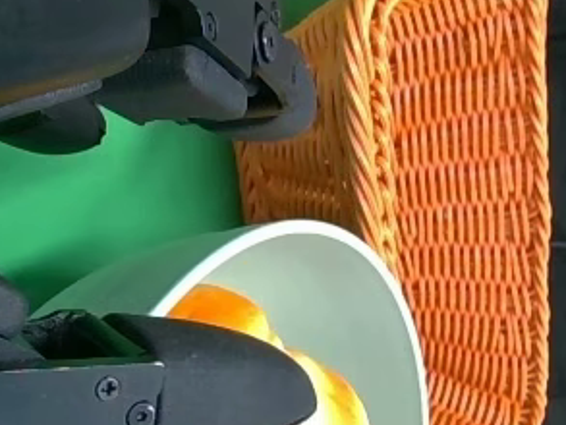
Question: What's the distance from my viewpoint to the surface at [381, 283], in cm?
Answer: approx. 26.6 cm

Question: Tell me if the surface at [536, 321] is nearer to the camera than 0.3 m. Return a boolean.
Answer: false

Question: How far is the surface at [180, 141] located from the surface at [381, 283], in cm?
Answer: approx. 10.4 cm

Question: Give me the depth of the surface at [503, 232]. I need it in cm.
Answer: approx. 44.4 cm

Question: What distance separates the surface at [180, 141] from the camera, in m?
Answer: approx. 0.314 m

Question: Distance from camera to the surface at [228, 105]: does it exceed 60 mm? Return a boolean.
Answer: true

